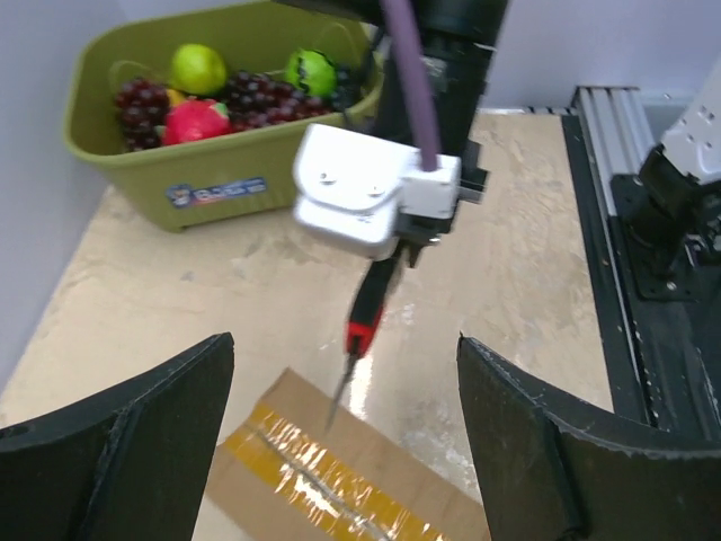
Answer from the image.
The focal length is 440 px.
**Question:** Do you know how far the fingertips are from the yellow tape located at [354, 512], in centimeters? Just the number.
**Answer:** 21.6

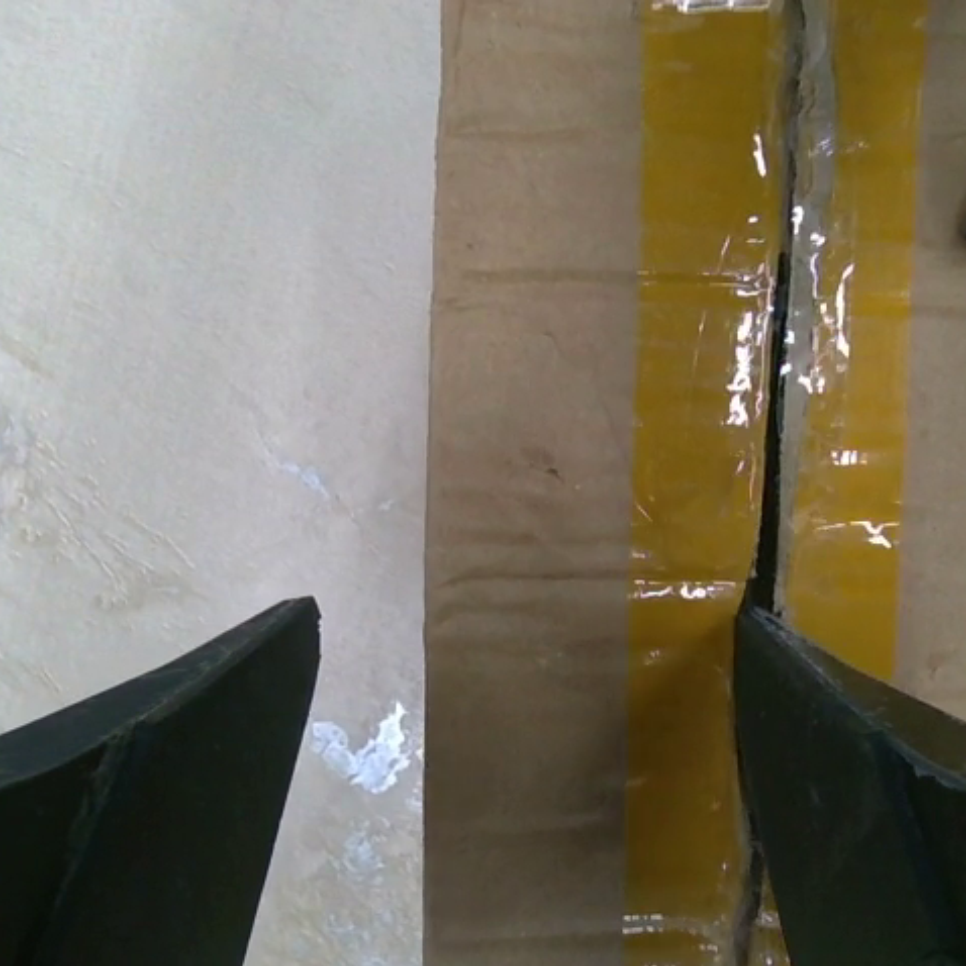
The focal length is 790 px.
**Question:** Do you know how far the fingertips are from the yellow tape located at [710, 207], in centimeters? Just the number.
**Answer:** 8.0

